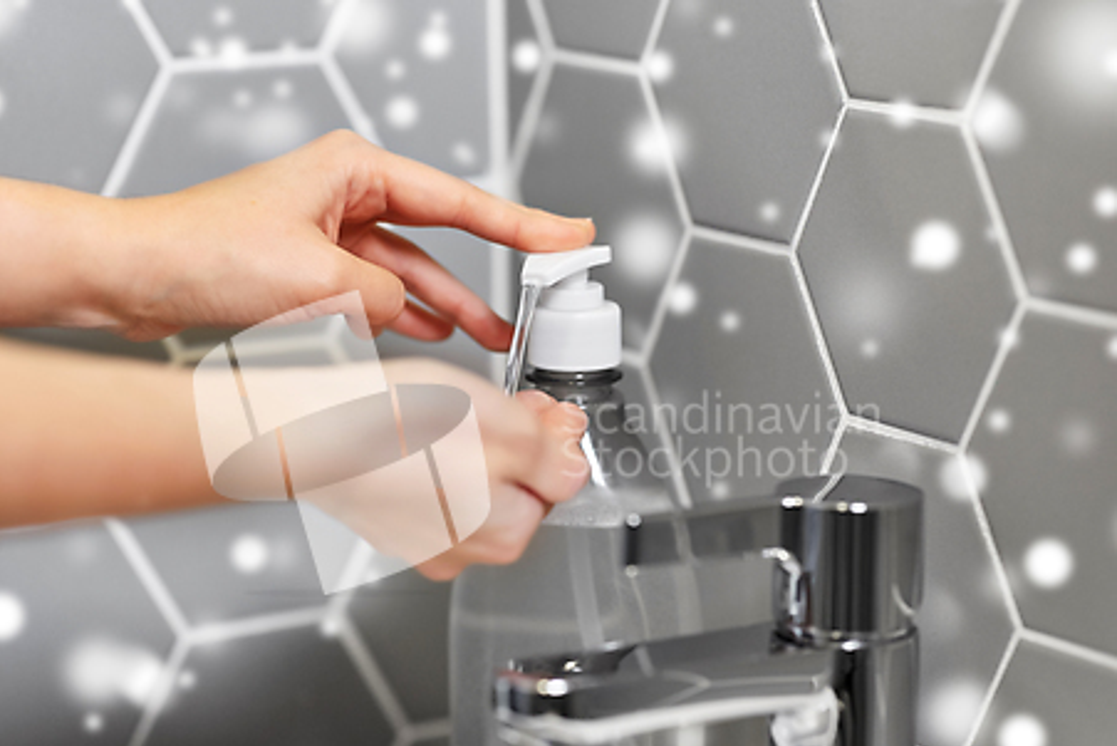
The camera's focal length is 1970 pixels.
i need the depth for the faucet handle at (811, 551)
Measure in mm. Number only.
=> 537
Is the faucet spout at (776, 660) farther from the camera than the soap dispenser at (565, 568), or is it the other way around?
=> soap dispenser
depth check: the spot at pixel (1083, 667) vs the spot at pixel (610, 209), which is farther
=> spot at pixel (610, 209)
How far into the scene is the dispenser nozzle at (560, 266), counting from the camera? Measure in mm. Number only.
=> 599
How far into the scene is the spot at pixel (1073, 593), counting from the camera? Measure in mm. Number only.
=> 555
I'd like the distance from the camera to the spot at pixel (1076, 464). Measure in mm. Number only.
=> 549
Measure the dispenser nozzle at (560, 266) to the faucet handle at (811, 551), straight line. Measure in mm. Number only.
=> 122
